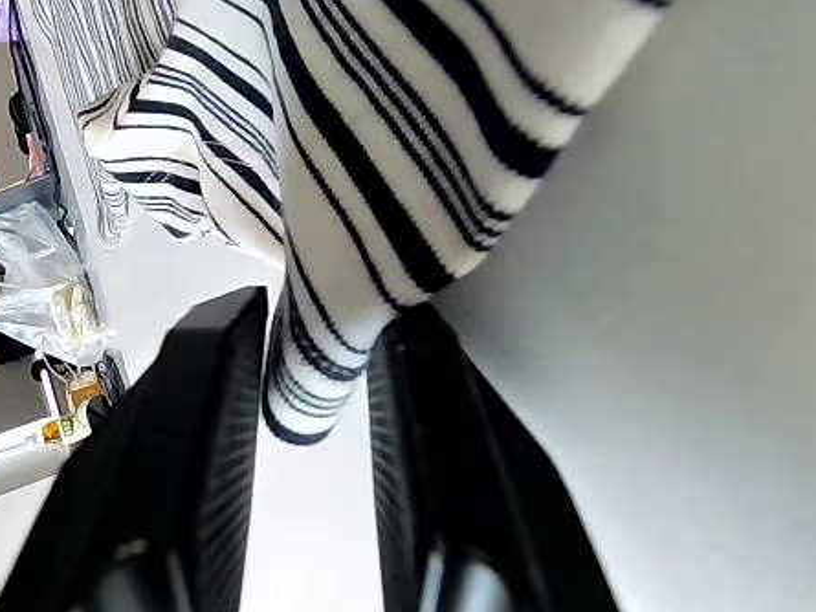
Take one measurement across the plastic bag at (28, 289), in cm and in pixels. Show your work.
Actual size ≈ 18.8 cm
Edge pixels: (9, 335), (55, 226)
Size in the image = √((55 − 9)² + (335 − 226)²) = 118 px
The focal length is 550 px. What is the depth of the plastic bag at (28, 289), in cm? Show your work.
Distance = focal length × actual size / size in the image = 550 × 18.8 / 118 = 87.6 cm
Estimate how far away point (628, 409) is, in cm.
7.9
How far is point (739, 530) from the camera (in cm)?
7.1
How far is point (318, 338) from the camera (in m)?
0.081
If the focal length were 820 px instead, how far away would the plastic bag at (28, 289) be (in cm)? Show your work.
Distance = focal length × actual size / size in the image = 820 × 18.8 / 118 = 130.6 cm
